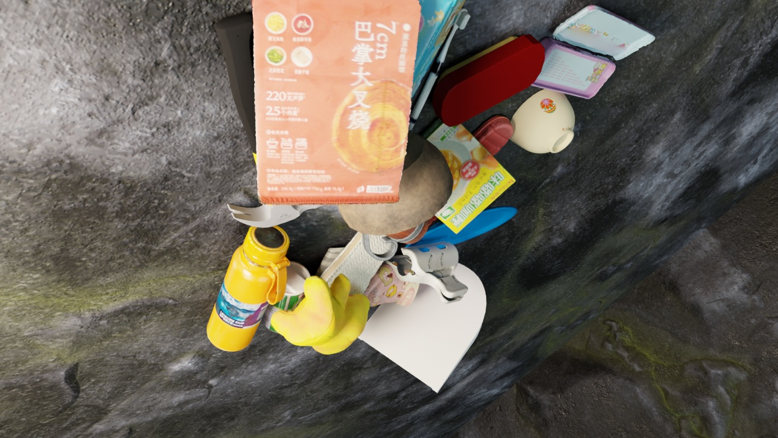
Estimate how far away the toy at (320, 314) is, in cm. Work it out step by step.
Opposite edges: (348, 279), (289, 342)
Actual size across the view ≈ 14.1 cm
Size in the image = sqrt((348 - 289)^2 + (342 - 279)^2) = 86 px
Focal length ≈ 560 px
Depth = focal length * actual size / size in the image = 560 * 14.1 / 86 = 91.8 cm
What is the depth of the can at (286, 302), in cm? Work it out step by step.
Opposite edges: (303, 265), (271, 330)
Actual size across the view ≈ 12.0 cm
Size in the image = sqrt((303 - 271)^2 + (330 - 265)^2) = 72 px
Depth = focal length * actual size / size in the image = 560 * 12.0 / 72 = 93.3 cm
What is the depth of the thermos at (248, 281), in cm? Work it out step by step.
Opposite edges: (276, 225), (230, 351)
Actual size across the view ≈ 20.2 cm
Size in the image = sqrt((276 - 230)^2 + (351 - 225)^2) = 134 px
Depth = focal length * actual size / size in the image = 560 * 20.2 / 134 = 84.4 cm
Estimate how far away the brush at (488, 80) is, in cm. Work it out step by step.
Opposite edges: (433, 108), (543, 48)
Actual size across the view ≈ 17.6 cm
Size in the image = sqrt((543 - 433)^2 + (108 - 48)^2) = 125 px
Depth = focal length * actual size / size in the image = 560 * 17.6 / 125 = 78.8 cm
